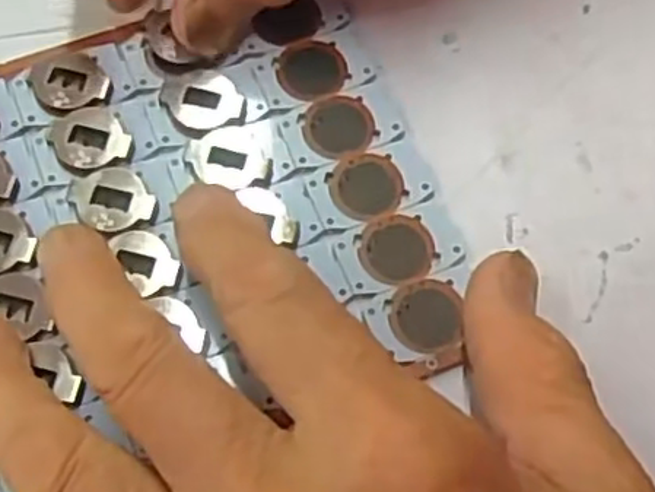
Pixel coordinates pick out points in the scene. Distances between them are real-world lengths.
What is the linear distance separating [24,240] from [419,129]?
0.338ft

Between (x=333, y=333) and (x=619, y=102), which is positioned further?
(x=619, y=102)

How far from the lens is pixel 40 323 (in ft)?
0.655

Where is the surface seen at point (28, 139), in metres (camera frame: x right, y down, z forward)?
(-0.076, -0.027, 0.222)

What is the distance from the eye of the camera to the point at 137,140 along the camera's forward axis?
22.4 centimetres

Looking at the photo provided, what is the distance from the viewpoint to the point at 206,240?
189 mm

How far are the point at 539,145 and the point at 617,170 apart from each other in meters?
0.021

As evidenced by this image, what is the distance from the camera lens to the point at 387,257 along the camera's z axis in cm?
21.6

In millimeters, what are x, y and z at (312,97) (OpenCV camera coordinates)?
(-4, -39, 232)

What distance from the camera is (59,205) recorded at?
0.216 meters

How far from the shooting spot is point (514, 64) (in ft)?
0.793

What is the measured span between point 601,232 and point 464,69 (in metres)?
0.056

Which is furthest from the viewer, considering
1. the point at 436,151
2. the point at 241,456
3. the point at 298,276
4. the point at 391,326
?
the point at 436,151

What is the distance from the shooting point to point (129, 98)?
229 mm

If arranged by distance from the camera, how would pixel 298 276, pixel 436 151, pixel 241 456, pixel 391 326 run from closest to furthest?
1. pixel 241 456
2. pixel 298 276
3. pixel 391 326
4. pixel 436 151

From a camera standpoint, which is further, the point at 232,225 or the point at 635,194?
the point at 635,194

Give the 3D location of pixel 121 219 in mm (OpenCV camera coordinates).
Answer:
(-50, -6, 211)

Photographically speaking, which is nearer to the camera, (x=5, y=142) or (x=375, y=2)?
(x=5, y=142)

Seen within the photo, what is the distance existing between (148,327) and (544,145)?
0.393 feet

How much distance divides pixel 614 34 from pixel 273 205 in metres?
0.106

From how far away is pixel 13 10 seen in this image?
0.241 metres

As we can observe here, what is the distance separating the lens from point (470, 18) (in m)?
0.246

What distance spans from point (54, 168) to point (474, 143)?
10.7 centimetres
